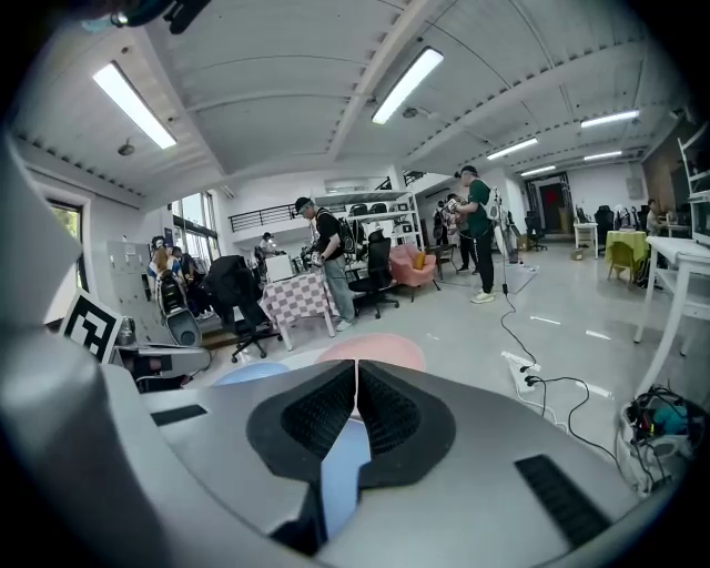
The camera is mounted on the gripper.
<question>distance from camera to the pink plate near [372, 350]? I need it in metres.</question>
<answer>0.410 m.</answer>
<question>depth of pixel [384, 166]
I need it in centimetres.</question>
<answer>321.5 cm.</answer>
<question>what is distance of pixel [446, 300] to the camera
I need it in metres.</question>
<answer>2.093 m.</answer>
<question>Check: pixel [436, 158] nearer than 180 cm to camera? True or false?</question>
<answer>False.</answer>
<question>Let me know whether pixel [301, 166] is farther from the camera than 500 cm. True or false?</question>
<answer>False.</answer>
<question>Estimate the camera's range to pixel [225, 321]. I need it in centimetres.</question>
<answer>149.6 cm.</answer>
